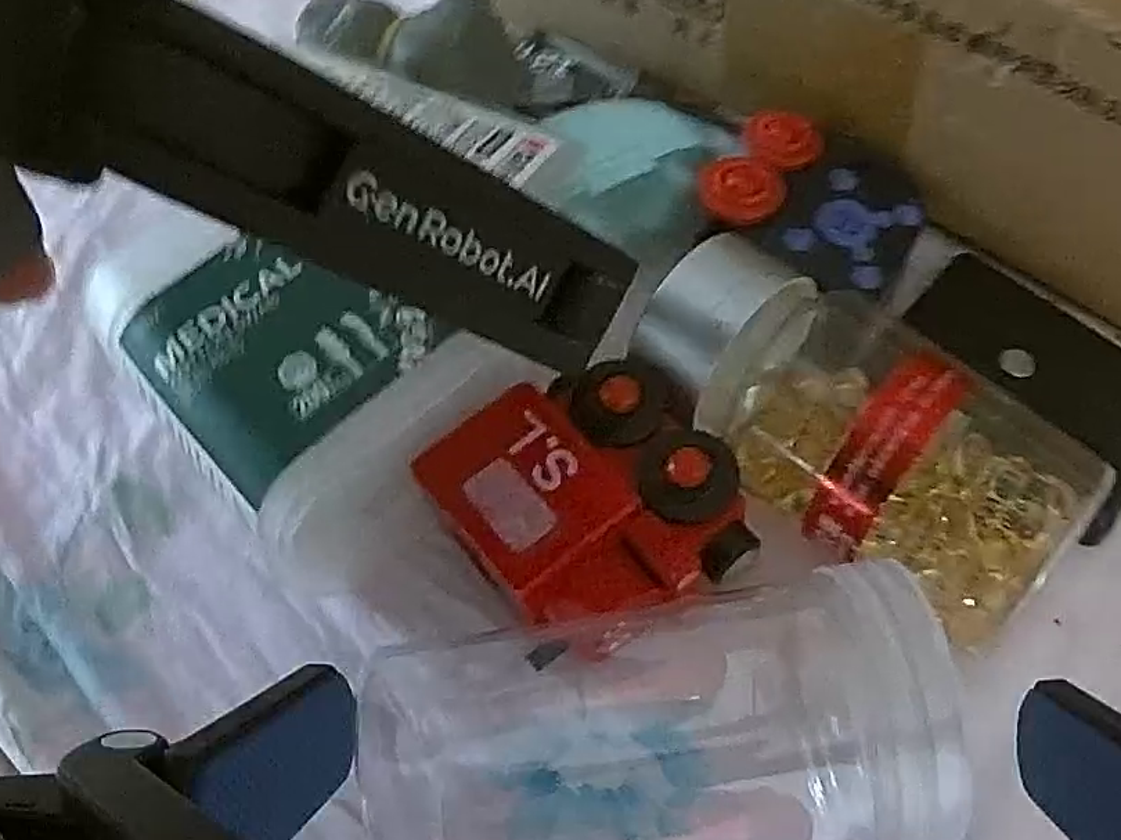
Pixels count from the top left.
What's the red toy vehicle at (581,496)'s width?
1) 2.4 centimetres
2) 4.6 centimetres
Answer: 2) 4.6 centimetres
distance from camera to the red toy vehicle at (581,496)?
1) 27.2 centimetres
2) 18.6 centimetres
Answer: 2) 18.6 centimetres
